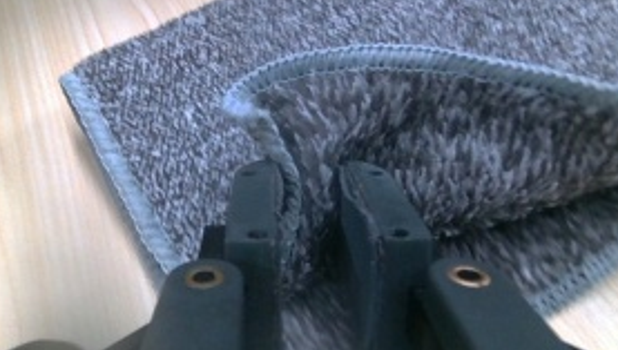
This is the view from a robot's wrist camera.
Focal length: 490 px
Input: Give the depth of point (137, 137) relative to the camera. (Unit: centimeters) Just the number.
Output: 13.1
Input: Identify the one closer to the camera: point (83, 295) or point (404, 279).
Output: point (404, 279)
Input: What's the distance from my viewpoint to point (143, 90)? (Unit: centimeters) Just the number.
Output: 14.0
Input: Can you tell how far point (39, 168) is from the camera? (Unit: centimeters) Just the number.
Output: 15.5
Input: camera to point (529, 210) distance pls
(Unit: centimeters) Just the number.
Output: 11.0
